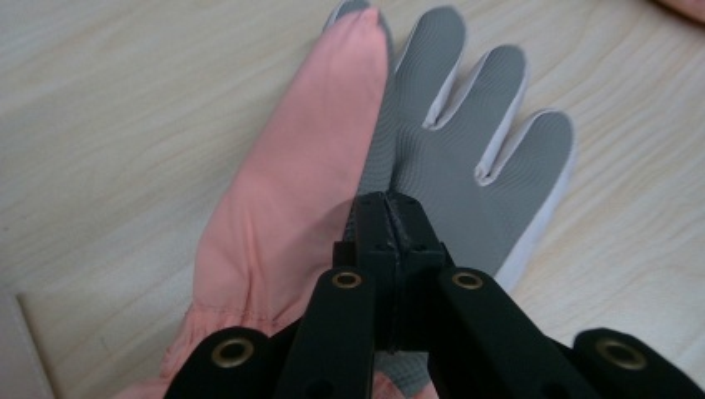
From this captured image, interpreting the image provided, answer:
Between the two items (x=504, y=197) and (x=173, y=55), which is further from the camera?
(x=173, y=55)

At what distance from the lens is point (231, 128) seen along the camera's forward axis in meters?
0.164

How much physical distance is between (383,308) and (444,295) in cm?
1.7

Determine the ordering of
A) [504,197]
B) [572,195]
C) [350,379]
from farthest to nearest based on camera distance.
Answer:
[572,195] > [504,197] > [350,379]

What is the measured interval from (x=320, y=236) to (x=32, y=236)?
4.91 inches

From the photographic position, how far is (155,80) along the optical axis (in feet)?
0.562

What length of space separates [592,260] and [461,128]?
80 mm

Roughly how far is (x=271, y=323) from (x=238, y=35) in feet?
0.481

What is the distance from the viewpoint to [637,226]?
158mm

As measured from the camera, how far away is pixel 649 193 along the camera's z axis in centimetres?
16.4

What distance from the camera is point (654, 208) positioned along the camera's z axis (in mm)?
162

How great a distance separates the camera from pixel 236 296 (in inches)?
4.20

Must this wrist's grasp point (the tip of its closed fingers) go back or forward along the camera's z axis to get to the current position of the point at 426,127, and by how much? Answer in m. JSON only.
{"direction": "forward", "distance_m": 0.026}

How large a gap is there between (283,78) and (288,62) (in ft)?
0.034

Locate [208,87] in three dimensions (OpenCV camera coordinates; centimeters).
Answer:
(-6.9, -5.4, 17.1)

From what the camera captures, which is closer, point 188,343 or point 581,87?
point 188,343

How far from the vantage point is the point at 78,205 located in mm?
149

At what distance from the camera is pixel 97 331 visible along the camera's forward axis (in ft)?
0.434

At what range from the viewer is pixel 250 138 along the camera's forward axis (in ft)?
0.535

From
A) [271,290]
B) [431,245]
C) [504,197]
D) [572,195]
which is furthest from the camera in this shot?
[572,195]

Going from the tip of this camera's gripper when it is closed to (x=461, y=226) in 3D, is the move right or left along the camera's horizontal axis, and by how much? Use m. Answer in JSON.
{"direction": "right", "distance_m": 0.027}

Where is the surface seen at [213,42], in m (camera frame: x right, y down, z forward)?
(-0.070, -0.079, 0.181)

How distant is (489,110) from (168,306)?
0.146m

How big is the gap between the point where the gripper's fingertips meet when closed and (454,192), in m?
0.031

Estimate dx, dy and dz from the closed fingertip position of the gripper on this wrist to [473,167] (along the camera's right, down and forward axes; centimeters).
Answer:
(3.5, -2.0, 2.0)

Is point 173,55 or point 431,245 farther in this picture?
point 173,55

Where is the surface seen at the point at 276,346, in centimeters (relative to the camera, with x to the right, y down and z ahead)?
(-1.3, 2.5, 6.0)
